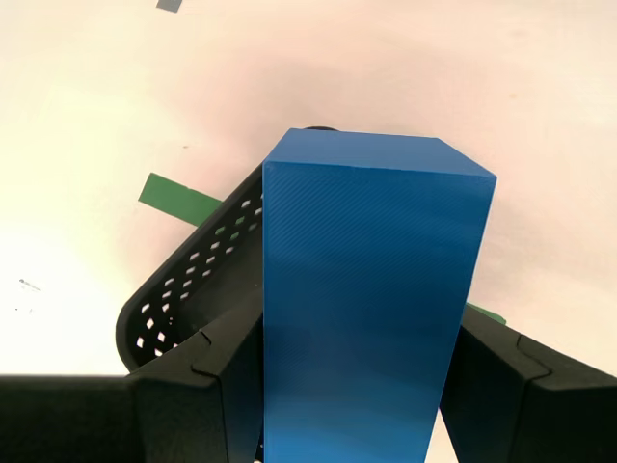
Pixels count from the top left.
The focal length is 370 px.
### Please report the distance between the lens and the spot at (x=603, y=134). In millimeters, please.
roughly 235 millimeters

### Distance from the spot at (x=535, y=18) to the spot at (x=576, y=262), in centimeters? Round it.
roughly 17 centimeters

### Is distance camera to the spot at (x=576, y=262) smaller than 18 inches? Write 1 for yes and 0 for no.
1

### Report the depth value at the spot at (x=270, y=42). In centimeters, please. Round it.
roughly 29 centimeters

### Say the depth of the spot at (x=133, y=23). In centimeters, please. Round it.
roughly 32 centimeters

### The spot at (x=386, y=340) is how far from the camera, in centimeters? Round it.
roughly 8 centimeters

